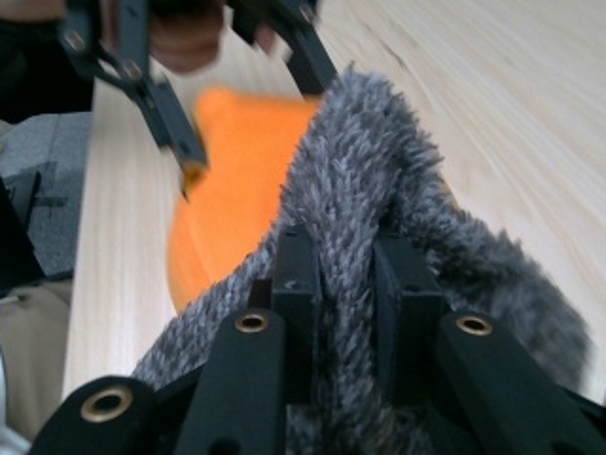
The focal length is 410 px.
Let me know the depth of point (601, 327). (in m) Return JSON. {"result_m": 0.190}
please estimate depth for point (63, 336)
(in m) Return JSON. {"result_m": 0.297}
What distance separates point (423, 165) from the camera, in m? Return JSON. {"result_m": 0.101}
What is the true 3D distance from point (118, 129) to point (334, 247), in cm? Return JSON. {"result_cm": 29.4}
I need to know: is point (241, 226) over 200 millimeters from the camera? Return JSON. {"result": false}
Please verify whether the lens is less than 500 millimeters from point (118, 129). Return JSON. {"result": true}
